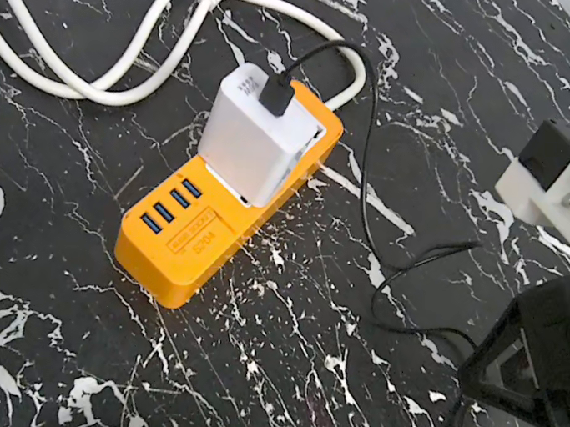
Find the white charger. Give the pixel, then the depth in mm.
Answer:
[251, 148], 287 mm

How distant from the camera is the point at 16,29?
34.9 centimetres

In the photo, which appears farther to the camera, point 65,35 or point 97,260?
point 65,35

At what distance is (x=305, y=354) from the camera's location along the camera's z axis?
317mm

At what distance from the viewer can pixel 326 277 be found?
0.345m

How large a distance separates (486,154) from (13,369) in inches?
14.33

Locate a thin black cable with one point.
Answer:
(364, 173)

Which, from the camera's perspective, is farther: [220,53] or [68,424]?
[220,53]

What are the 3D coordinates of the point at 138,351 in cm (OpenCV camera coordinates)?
(-7.6, 6.8, 28.4)

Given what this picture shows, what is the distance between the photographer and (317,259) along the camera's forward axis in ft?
1.145

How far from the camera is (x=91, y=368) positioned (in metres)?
0.272

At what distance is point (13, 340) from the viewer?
0.265m

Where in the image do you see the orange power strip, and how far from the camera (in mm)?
(209, 235), 295 mm

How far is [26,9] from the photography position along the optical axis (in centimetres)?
35.8

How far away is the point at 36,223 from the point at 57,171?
0.033 meters

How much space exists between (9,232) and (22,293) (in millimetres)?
33

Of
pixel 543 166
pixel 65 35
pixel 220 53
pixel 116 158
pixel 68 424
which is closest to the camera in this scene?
pixel 68 424

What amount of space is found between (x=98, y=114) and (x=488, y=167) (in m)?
0.290

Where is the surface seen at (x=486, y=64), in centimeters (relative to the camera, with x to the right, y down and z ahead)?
(17.5, -11.9, 50.7)

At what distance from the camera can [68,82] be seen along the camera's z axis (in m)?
0.331
